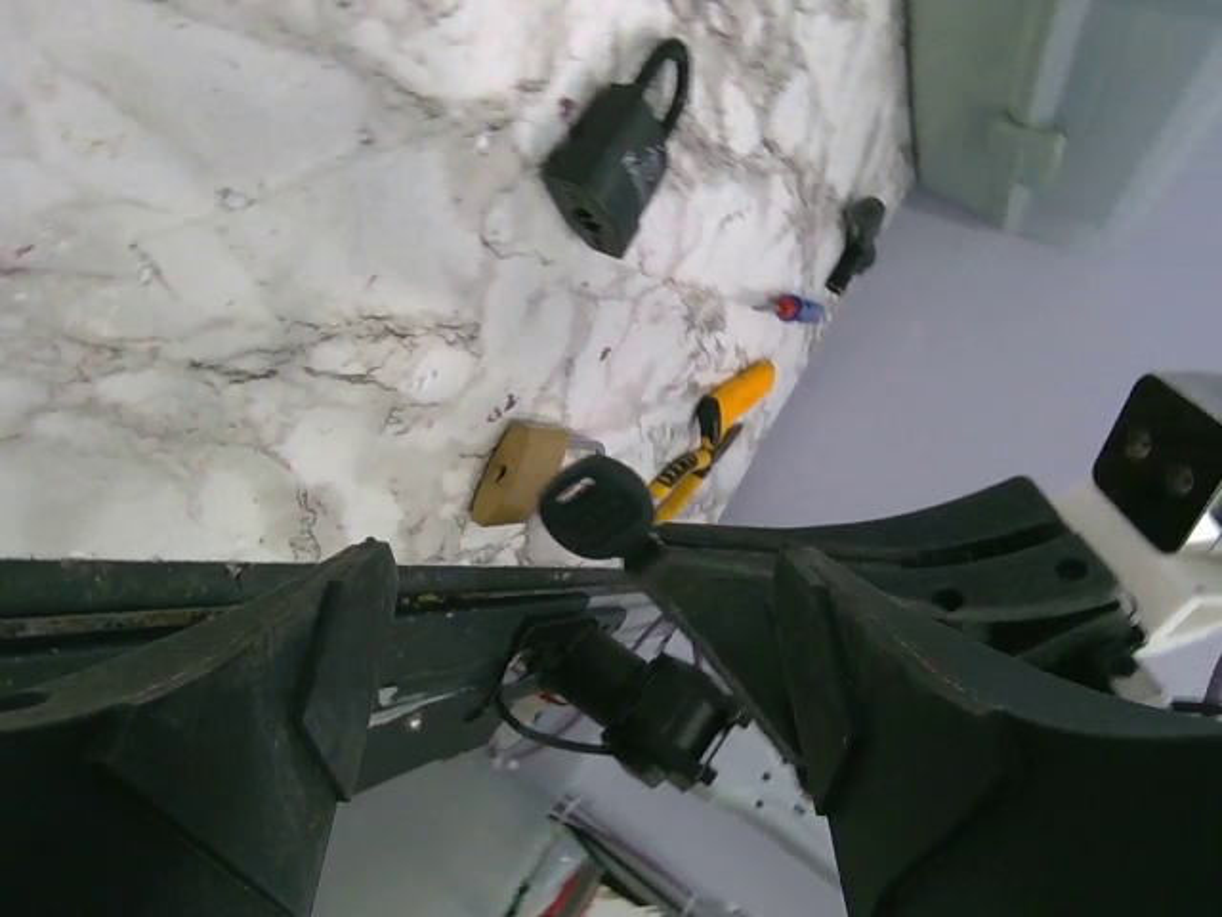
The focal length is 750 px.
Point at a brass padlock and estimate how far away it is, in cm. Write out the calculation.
Location: (520, 472)
Endpoints: (511, 523), (559, 427)
Size in pixels = sqrt((559 - 511)^2 + (523 - 427)^2) = 107 px
Actual size: about 5.6 cm
Depth = focal length * actual size / size in pixels = 750 * 5.6 / 107 = 39.3 cm
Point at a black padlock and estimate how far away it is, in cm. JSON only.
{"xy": [615, 153], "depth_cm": 29.4}
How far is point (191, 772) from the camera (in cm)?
7.8
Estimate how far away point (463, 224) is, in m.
0.279
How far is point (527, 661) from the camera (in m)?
0.536
